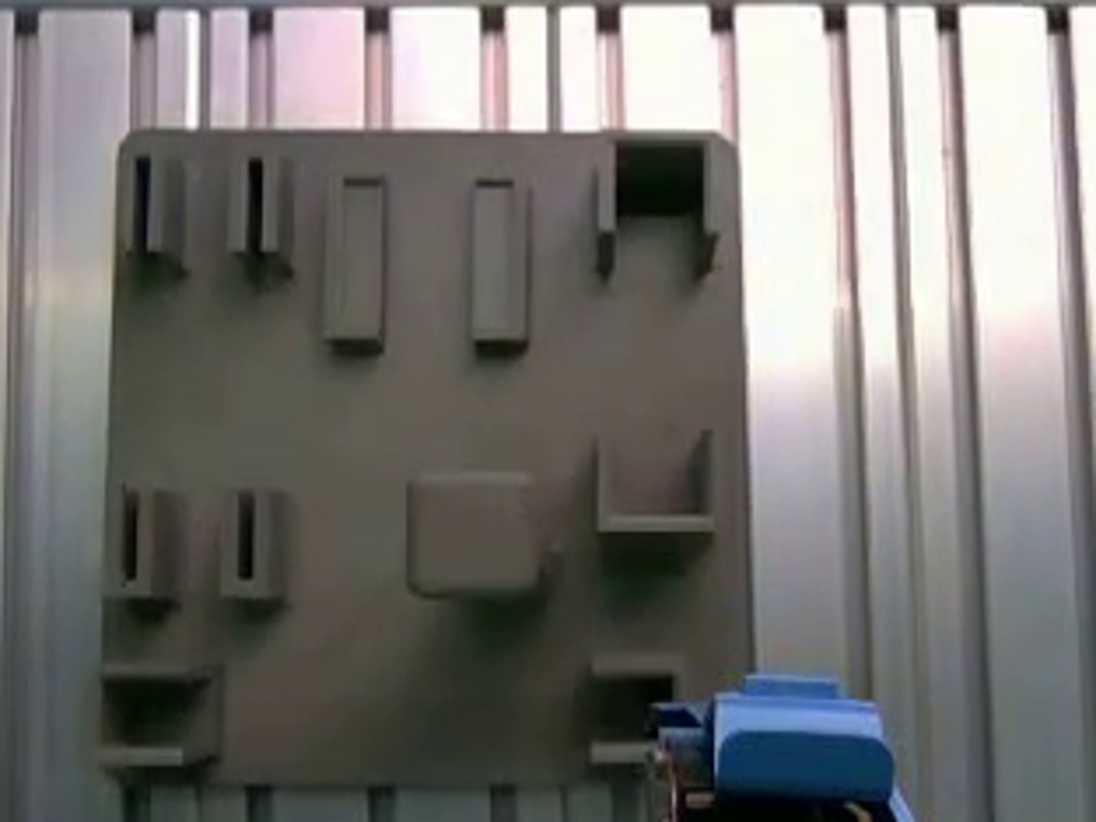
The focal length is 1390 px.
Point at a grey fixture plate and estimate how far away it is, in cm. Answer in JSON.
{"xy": [425, 529], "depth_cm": 31.5}
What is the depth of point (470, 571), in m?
0.315
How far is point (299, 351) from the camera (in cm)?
45.2
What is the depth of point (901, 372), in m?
0.474
